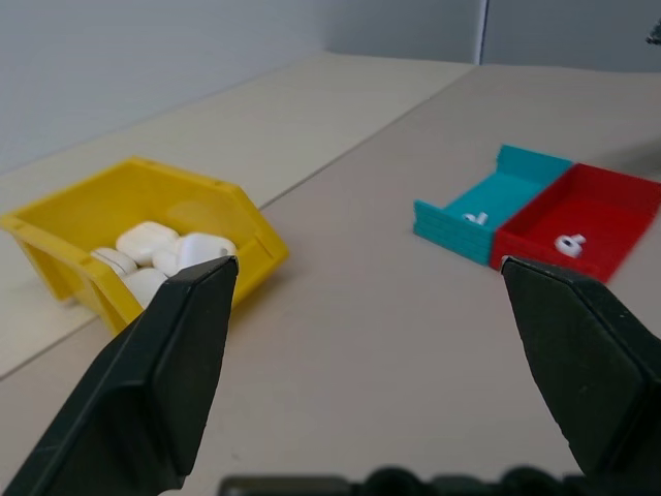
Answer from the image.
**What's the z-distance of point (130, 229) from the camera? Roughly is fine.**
approx. 0.35 meters

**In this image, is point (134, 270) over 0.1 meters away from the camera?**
yep

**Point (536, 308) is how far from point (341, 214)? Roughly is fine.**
approx. 0.30 meters

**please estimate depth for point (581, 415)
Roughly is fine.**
approx. 0.07 meters

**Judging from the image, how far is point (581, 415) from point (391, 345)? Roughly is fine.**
approx. 0.19 meters

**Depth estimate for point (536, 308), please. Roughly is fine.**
approx. 0.09 meters

